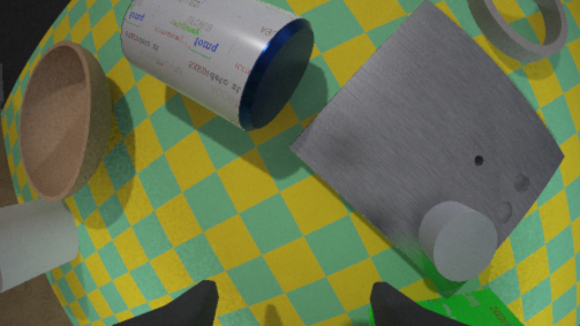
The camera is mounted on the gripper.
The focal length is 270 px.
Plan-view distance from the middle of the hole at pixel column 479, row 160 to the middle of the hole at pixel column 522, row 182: 1.7 inches
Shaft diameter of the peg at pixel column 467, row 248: 1.7 inches
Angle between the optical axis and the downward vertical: 11 deg
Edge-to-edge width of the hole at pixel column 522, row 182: 0.6 inches
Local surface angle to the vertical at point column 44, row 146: 33 deg
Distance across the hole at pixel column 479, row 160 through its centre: 0.3 inches
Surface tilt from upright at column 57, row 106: 46 deg
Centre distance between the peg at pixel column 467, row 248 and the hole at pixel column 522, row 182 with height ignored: 2.8 inches
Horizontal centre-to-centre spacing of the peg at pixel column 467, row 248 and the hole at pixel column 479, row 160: 2.1 inches
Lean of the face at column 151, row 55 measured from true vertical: 50 deg
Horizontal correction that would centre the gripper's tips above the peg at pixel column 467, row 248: 3.9 inches
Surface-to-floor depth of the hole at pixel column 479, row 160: 0.4 inches
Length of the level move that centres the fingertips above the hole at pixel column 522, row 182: 6.6 inches
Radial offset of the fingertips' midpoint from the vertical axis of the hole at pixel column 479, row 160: 5.3 inches
